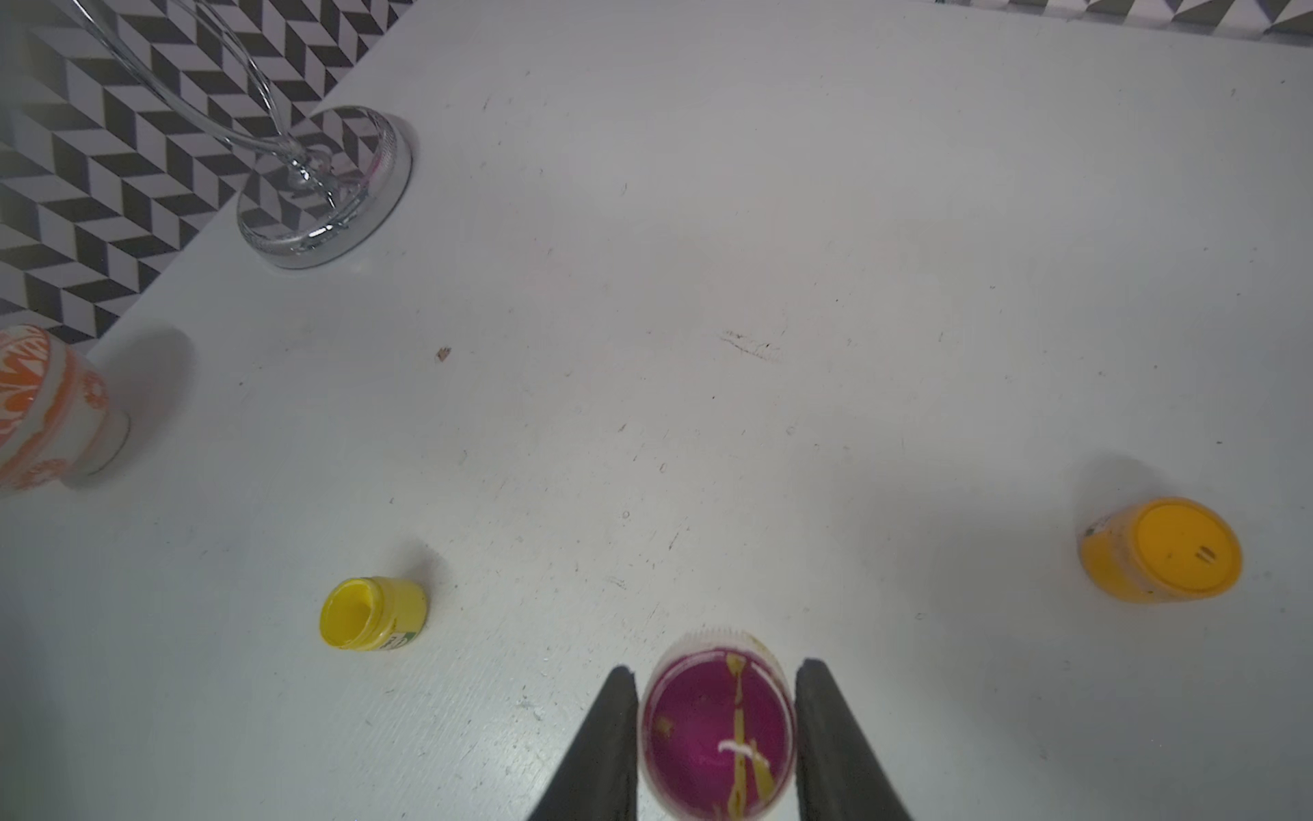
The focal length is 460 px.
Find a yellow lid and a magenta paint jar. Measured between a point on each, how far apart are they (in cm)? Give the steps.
Yellow lid: at (1187, 545), depth ≈ 16.5 cm
Magenta paint jar: at (718, 722), depth ≈ 9.5 cm
Gap across the image ≈ 17.5 cm
Depth gap = 16.5 − 9.5 = 7.0 cm
Distance = √(gap across the image² + depth gap²) = √(17.5² + 7.0²) = 18.8 cm
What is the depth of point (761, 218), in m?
0.300
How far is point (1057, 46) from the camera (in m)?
0.310
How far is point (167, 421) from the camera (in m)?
0.331
